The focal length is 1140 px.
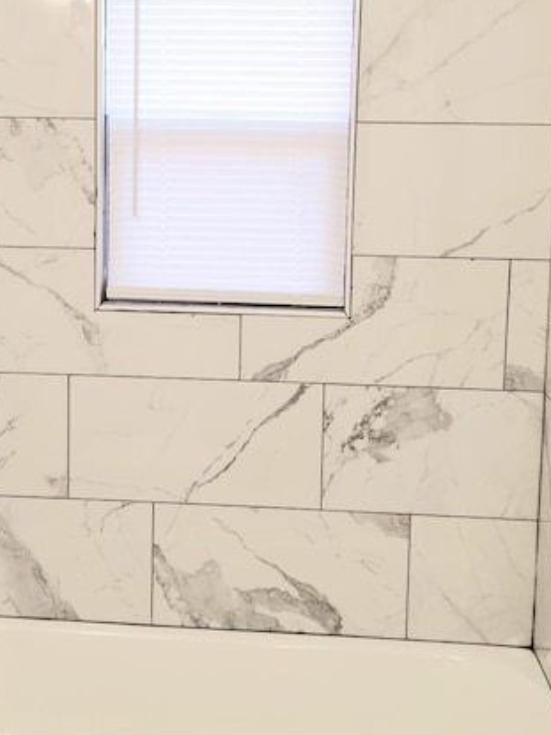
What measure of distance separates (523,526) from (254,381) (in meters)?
0.72

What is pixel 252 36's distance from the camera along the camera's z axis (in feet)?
8.59

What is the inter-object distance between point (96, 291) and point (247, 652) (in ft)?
3.09

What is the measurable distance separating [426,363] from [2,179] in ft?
3.59

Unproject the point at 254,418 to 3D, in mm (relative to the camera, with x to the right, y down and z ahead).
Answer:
(-53, 120, 2747)

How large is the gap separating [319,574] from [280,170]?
3.21 feet

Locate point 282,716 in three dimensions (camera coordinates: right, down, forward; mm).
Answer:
(13, 831, 2824)

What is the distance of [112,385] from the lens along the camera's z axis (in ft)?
9.00

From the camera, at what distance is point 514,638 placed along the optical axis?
9.33 feet

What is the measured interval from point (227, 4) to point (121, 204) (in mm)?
538

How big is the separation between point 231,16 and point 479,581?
1.47 metres

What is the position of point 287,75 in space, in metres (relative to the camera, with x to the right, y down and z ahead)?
(0.03, -0.69, 2.63)

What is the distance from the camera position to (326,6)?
2.60 m

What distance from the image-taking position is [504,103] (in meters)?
2.59

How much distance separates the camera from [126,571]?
2831mm

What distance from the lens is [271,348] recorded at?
271 cm

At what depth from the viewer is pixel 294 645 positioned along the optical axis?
9.22 ft

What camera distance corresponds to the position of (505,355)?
8.87ft
